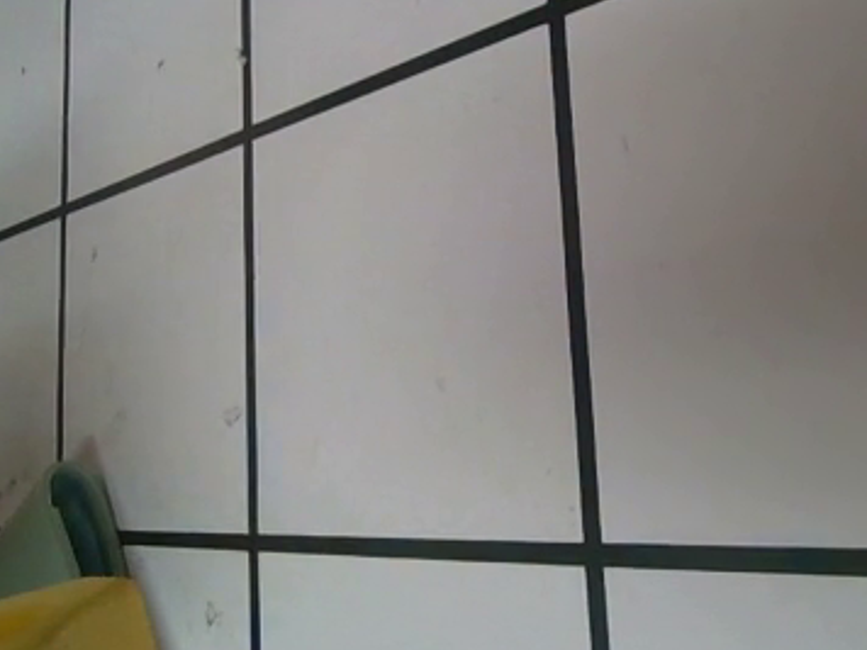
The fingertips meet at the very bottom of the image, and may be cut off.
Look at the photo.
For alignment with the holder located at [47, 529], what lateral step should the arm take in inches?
Left by 5.5 in.
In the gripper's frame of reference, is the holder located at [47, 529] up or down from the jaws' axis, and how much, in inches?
Down by 4.1 in.
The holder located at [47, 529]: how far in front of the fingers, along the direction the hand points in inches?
5.1 in.
